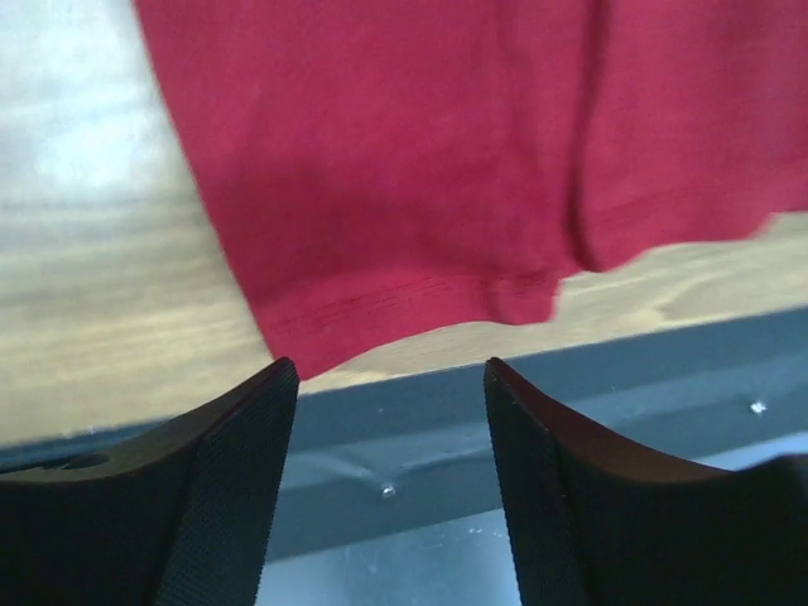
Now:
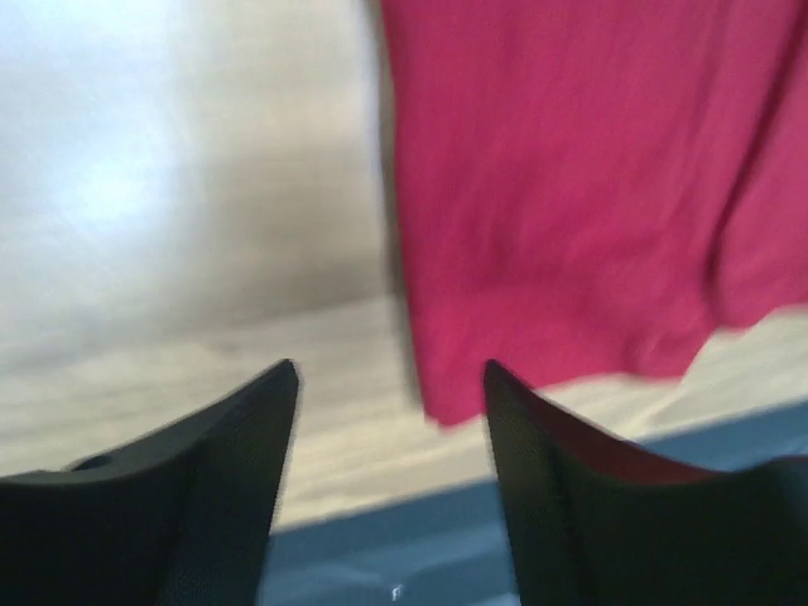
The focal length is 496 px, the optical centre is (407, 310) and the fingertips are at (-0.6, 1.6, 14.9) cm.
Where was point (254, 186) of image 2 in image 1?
out of view
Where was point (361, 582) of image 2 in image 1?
[352, 476]
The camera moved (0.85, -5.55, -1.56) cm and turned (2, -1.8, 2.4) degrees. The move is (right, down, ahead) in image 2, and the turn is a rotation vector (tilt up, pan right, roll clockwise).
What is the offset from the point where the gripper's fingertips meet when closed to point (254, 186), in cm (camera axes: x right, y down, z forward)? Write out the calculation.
In image 1: out of view, so can't triangulate
Depth by eye ≈ 14.5 cm
Right of the camera = (x − centre x) × depth ÷ focal length = (254 − 407) × 14.5 ÷ 496 = -4.5 cm
Down from the camera = (y − centre y) × depth ÷ focal length = (186 − 310) × 14.5 ÷ 496 = -3.6 cm
Offset = (right, down, depth) − fingertips = (-4.5, -3.6, 14.5) − (-0.6, 1.6, 14.9) = (-3.9, -5.2, -0.4) cm
Would the fingertips close on that exact spot? no
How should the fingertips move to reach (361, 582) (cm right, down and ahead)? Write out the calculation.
In image 1: (352, 476)
Lens distortion: small
Corrected for the turn = (352, 476) rotated by (-2, 1.8, -2.4) degrees = (375, 497)
Shift in y = 497 − 582 = -85 px
Pixels from centre = 497 − 310 = 187 px
Depth = (focal length × move down − pixels from centre × move ahead) ÷ shift = (496 × (-5.55) − 187 × (-1.56)) ÷ (-85) = (-2752.8 − (-291.72)) ÷ (-85) = -2461.08 ÷ (-85) = 29.0 cm
Right of the camera ≈ -2.7 cm
Down from the camera ≈ 16.2 cm
Offset = (right, down, depth) − fingertips = (-2.7, 16.2, 29.0) − (-0.6, 1.6, 14.9) = (-2.1, 14.6, 14.1) cm
Would the fingertips close on that exact spot? no
